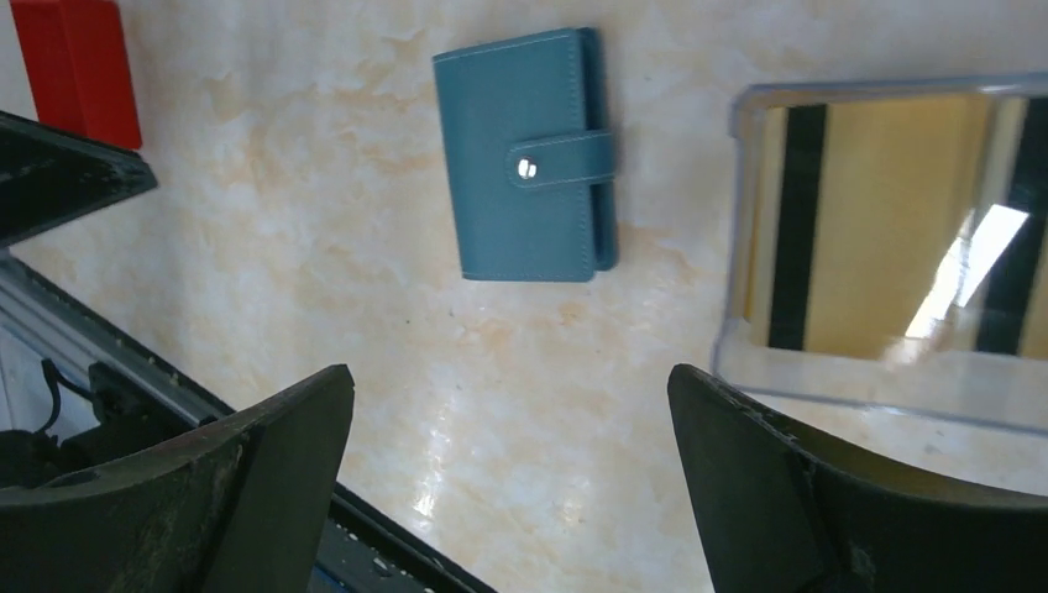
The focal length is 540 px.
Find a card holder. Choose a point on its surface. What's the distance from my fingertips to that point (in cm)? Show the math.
Where the fingertips would meet: pixel (510, 374), depth ≈ 14.9 cm
Card holder: pixel (529, 147), depth ≈ 22.7 cm
Ahead = object depth − fingertip depth = 22.7 − 14.9 = 7.8 cm
Right of the fingertips ≈ 0.6 cm
Down from the fingertips ≈ -8.5 cm
Total distance = √(ahead² + right² + down²) = √(7.8² + 0.6² + (-8.5)²) = 11.6 cm
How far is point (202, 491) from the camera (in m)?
0.077
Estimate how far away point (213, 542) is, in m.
0.080
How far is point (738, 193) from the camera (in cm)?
21.6
